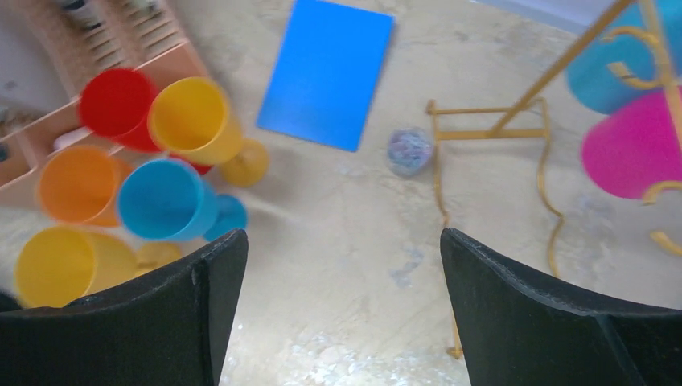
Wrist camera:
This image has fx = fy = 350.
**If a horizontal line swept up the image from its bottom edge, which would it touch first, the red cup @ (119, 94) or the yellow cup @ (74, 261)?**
the yellow cup

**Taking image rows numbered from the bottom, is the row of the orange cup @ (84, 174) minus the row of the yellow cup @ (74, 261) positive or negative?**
positive

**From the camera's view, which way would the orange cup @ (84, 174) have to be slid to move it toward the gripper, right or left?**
right

